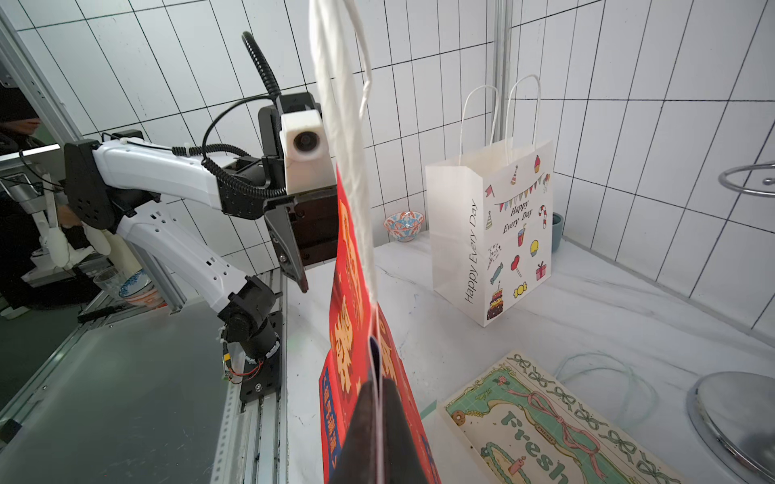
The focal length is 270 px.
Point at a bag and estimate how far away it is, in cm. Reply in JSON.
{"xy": [488, 187], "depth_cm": 39.1}
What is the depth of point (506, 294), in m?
0.509
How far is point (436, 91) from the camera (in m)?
0.729
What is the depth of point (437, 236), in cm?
53.5
